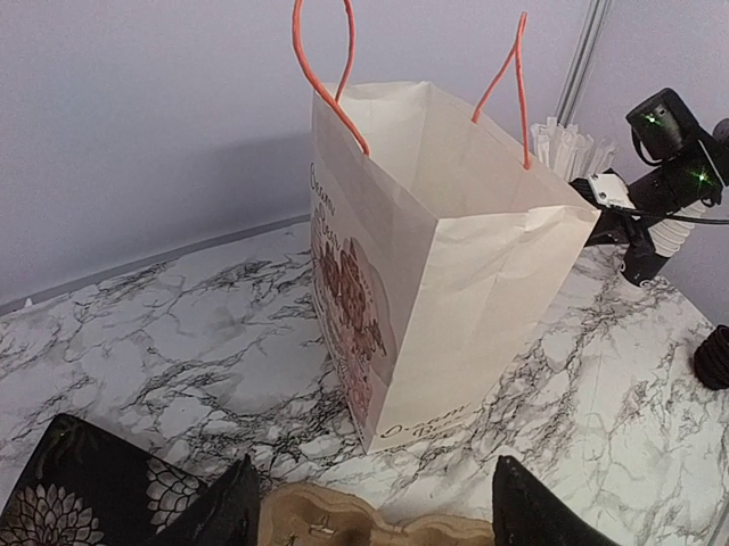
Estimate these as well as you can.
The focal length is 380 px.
- In this picture, how far from the camera is point (x=215, y=373)?
[1] 68.5 centimeters
[2] 38.5 centimeters
- 2
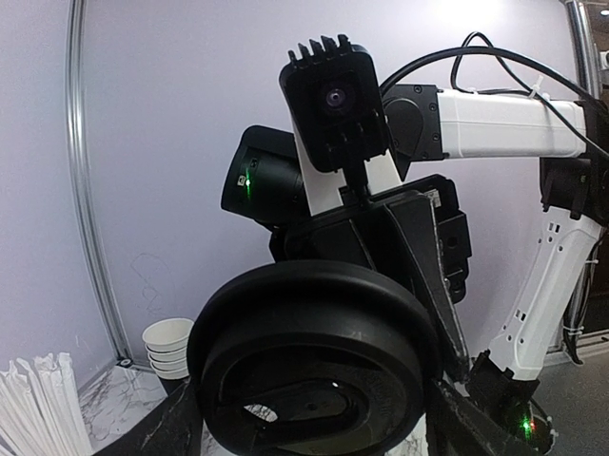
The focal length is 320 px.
- In this picture, how far from the camera is point (x=133, y=58)?
[1] 85.0 centimeters
[2] 225.2 centimeters
[3] 52.2 centimeters
[4] 138.3 centimeters
- 3
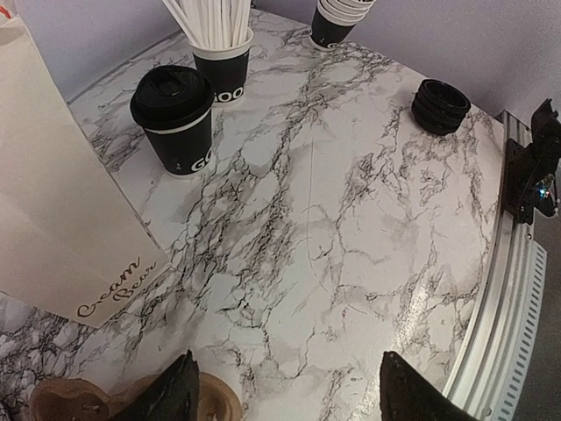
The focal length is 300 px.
- In this picture, how far from the camera is point (x=440, y=317)?
[1] 119.3 centimeters
[2] 46.8 centimeters
[3] 29.3 centimeters
[4] 74.7 centimeters
- 3
